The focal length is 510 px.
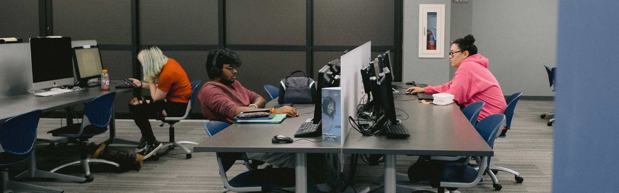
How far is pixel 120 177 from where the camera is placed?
13.8 feet

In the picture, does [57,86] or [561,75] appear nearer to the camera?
[561,75]

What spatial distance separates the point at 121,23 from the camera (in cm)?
678

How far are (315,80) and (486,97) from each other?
2.85m

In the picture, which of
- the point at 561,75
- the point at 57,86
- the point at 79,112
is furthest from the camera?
the point at 79,112

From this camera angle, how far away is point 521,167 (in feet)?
14.7

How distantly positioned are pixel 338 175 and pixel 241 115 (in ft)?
3.21

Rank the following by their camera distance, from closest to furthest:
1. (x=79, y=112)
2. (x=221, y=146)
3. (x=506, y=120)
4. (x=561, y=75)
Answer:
1. (x=561, y=75)
2. (x=221, y=146)
3. (x=506, y=120)
4. (x=79, y=112)

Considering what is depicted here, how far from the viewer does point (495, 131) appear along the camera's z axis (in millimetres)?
2896

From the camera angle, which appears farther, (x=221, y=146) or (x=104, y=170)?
(x=104, y=170)

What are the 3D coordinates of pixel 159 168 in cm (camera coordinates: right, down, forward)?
(-133, 64, 451)

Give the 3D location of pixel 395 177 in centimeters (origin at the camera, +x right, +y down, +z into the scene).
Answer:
(44, 42, 263)

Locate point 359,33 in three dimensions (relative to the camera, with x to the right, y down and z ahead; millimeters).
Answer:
(659, -827, 6645)

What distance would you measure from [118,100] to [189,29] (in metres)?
1.39

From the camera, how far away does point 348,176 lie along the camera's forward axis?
154 inches

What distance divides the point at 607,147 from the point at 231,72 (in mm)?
3207

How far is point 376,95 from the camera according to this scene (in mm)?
2834

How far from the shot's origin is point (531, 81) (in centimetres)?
891

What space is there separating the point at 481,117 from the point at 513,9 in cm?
534

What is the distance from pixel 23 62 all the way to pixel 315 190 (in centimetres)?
304

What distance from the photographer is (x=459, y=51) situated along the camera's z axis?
4.46 meters

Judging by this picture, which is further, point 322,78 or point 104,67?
point 104,67

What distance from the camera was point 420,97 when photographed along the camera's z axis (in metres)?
4.39
